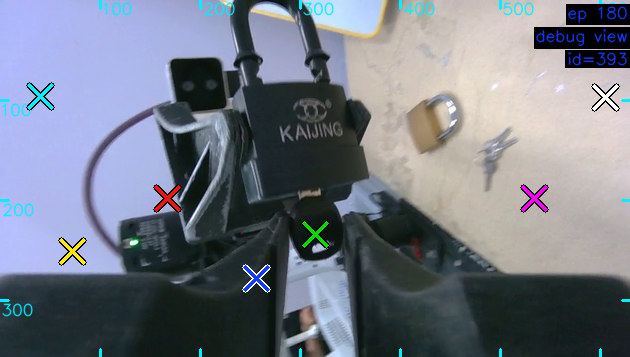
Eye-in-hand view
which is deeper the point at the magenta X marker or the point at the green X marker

point at the magenta X marker

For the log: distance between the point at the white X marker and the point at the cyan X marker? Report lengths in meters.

0.810

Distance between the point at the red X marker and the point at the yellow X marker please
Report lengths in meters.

0.233

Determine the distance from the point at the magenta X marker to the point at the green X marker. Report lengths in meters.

0.291

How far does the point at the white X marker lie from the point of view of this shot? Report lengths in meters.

0.247

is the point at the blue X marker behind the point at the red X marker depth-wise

no

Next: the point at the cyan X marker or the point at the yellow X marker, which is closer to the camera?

point at the cyan X marker

